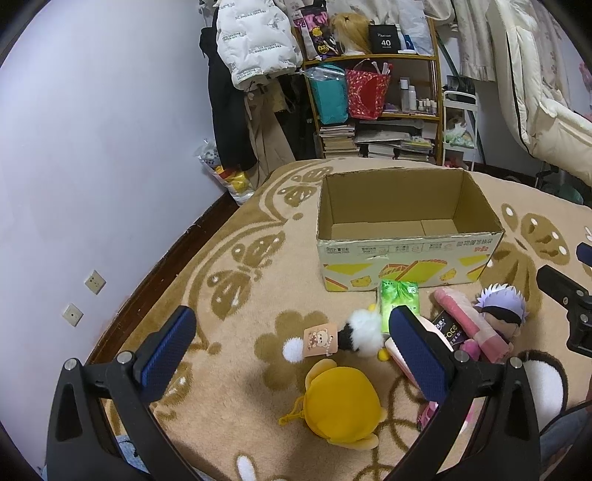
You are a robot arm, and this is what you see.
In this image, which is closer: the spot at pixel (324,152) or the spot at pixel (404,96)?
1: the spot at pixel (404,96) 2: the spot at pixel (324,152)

1

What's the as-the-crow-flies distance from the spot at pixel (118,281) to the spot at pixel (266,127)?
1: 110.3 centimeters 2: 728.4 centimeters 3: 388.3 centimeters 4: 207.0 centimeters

1

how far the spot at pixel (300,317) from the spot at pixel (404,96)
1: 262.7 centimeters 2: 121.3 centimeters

2

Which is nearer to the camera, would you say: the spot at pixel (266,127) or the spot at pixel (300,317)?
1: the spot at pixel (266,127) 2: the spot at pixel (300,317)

2

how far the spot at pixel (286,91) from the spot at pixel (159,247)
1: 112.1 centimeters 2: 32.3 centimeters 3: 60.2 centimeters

1

